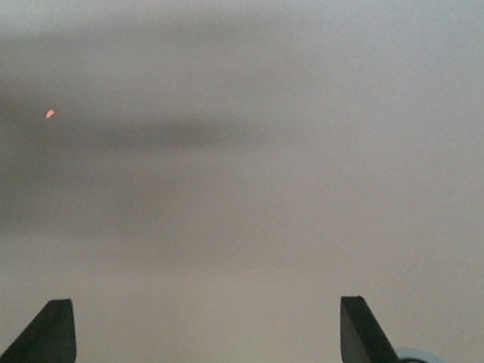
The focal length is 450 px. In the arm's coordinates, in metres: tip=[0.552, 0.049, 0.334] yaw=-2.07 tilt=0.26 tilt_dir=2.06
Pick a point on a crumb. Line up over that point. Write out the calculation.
Crumb: pixel (50, 113)
Going straight down, the gripper lands at: (269, 92)
Gap right in the picture ≈ -0.254 m
Gap up in the picture ≈ -0.030 m
Picture right, in the arm's axes = (cos(yaw), sin(yaw)) = (cos(-2.07), sin(-2.07)) = (-0.479, -0.878)
Picture up, in the arm's axes = (-sin(yaw), cos(yaw)) = (0.878, -0.479)
Move = gap right × picture right + gap up × picture up = -0.254 × (-0.479, -0.878) + (-0.030) × (0.878, -0.479) = (0.095, 0.237) m
New position = tip + move = (0.552, 0.049) + (0.095, 0.237) = (0.647, 0.286) m
Distance to move = √(0.095² + 0.237²) = 0.255 m
Lined up before the move (within 0.02 m)? 0.255 ≥ 0.02, so no
